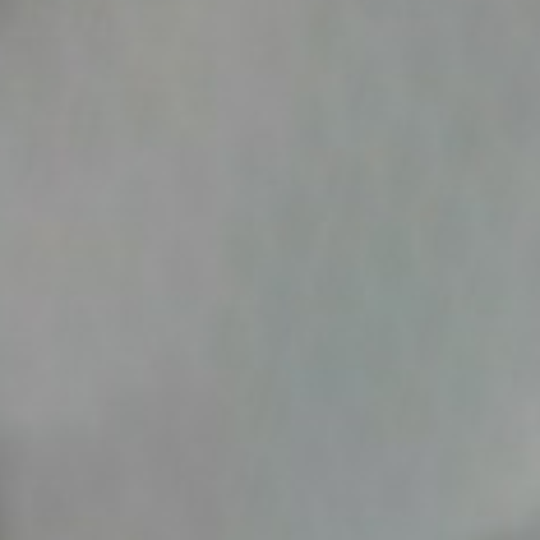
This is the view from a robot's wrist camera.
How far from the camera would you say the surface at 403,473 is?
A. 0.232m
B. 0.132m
B. 0.132m
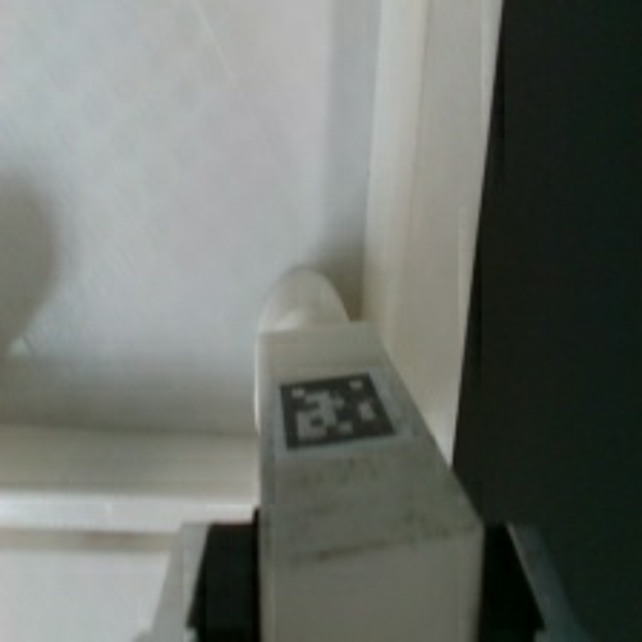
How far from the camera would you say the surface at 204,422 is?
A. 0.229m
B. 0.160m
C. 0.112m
B. 0.160m
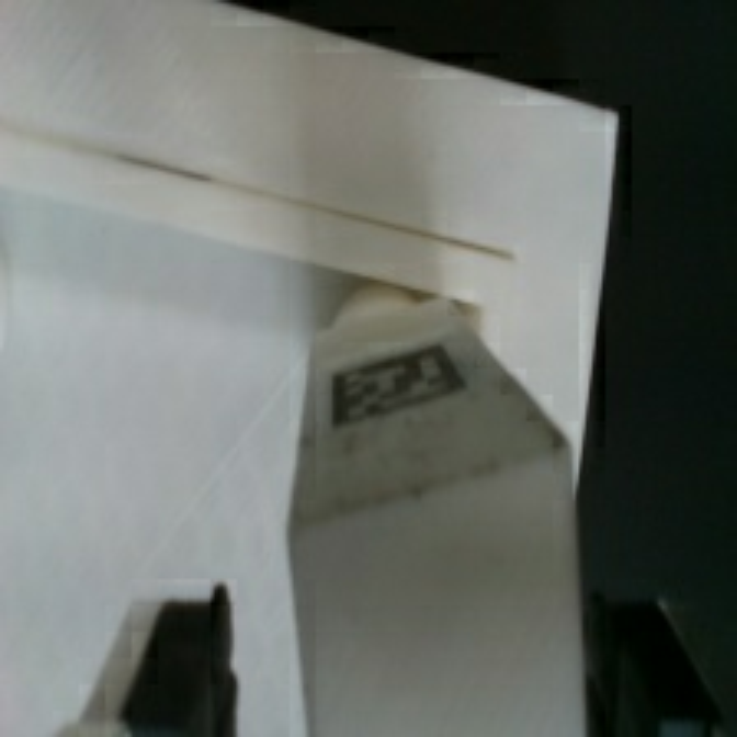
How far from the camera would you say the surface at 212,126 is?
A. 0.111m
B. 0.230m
A. 0.111m
